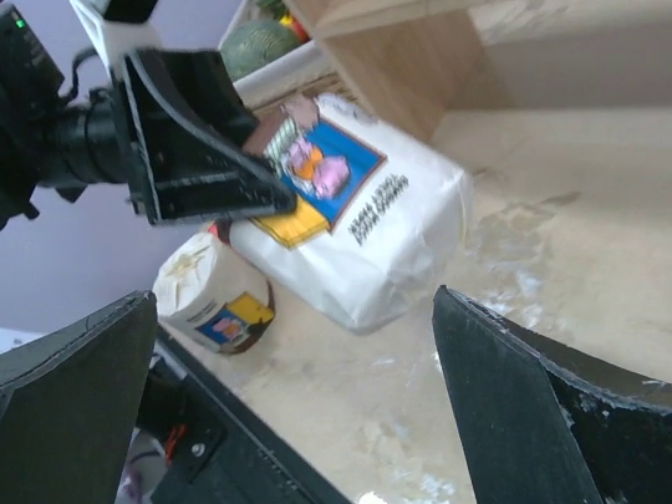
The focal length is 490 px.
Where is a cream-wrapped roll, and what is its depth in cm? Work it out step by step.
Pixel: (214, 295)
Endpoints: (165, 261), (260, 335)
Size in pixels = √((260 - 165)² + (335 - 261)²) = 120 px
Real size ≈ 14.8 cm
Depth = focal length · real size / size in pixels = 490 · 14.8 / 120 = 60.4 cm
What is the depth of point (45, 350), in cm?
9.6
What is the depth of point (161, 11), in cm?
77.6
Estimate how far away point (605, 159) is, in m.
0.45
